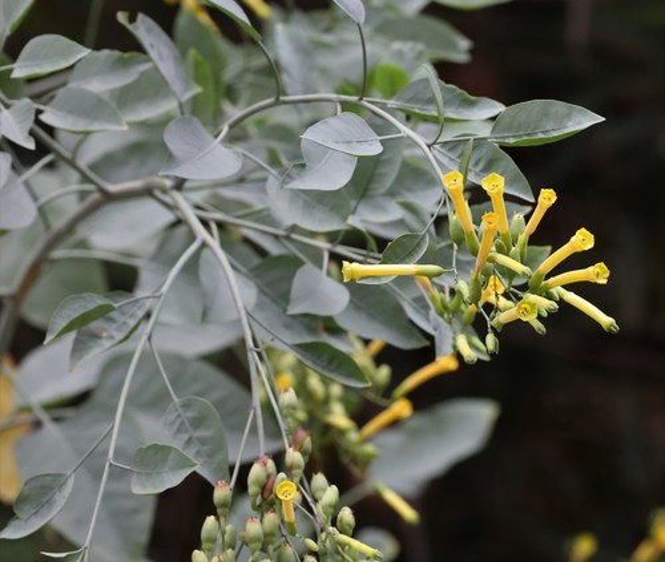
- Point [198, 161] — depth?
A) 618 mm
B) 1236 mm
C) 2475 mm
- A) 618 mm
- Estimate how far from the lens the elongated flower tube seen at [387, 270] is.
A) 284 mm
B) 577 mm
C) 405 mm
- B) 577 mm
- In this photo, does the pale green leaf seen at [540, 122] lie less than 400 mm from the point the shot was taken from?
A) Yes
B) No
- B) No
